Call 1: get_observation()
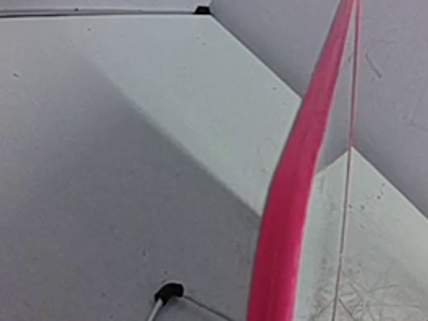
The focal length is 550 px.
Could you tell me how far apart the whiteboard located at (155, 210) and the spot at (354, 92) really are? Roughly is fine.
The distance is about 0.48 meters.

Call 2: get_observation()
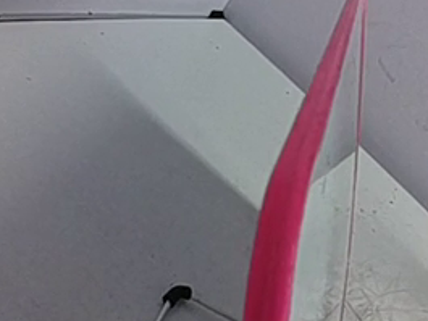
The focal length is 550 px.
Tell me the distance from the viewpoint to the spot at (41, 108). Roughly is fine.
Estimated at 0.52 meters.

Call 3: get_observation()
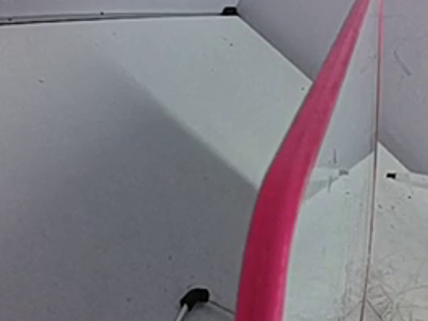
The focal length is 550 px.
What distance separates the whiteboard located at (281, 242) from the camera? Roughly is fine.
I'd say 0.07 meters.

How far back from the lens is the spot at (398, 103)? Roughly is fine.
Close to 0.83 meters.

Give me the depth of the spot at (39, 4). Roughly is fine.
Somewhere near 0.64 meters.

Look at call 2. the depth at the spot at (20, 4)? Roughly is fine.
0.64 meters, roughly.

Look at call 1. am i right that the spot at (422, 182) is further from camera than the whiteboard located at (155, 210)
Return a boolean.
true

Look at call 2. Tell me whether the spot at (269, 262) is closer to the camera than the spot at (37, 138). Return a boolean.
true

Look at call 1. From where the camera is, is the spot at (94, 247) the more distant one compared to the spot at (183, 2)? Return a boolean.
false

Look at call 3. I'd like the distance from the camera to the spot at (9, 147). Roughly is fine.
0.45 meters.

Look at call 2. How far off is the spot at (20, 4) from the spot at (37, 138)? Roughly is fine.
They're about 0.24 meters apart.

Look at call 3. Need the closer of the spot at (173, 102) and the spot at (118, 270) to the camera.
The spot at (118, 270) is nearer.

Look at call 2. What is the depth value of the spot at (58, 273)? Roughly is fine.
The camera is 0.40 meters from the spot at (58, 273).

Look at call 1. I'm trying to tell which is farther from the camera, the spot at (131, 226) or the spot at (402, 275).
I think the spot at (402, 275).

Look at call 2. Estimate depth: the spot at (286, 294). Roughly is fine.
Its depth is about 0.07 meters.

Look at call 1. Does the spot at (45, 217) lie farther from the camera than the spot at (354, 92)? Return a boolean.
false

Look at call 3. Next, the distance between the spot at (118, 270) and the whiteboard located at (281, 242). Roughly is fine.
Close to 0.36 meters.

